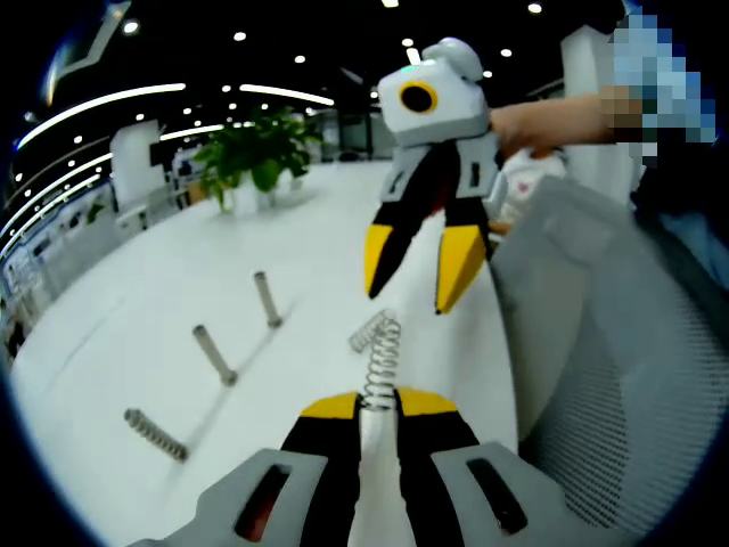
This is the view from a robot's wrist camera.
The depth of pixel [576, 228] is 7.1 in.
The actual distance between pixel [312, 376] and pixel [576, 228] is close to 11.3 in.
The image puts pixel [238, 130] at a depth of 17.7 in.
